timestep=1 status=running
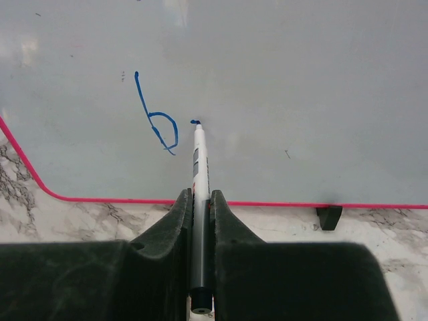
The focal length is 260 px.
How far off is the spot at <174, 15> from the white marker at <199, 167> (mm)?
92
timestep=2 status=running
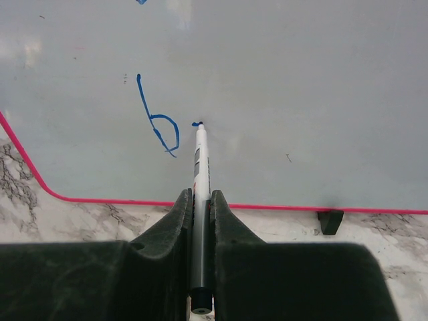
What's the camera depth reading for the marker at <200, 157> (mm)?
167
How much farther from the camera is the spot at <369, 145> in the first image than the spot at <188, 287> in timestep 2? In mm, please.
120
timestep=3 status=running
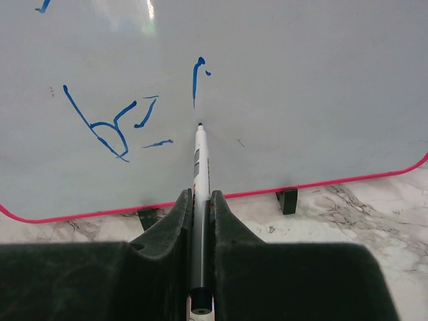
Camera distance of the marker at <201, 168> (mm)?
159
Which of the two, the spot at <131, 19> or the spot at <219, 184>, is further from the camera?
spot at <219, 184>
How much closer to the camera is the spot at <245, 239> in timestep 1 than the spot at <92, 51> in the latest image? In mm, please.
73
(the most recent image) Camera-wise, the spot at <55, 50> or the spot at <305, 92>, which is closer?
spot at <55, 50>
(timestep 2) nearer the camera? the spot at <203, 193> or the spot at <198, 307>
spot at <198, 307>
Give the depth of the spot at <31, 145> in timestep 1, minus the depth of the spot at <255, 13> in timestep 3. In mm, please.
71
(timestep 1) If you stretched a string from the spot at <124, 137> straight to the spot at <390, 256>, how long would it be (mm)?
284
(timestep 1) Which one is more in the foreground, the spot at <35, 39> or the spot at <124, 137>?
spot at <35, 39>
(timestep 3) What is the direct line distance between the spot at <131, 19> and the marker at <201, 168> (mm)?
94
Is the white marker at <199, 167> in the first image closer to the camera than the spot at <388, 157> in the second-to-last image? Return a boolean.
True
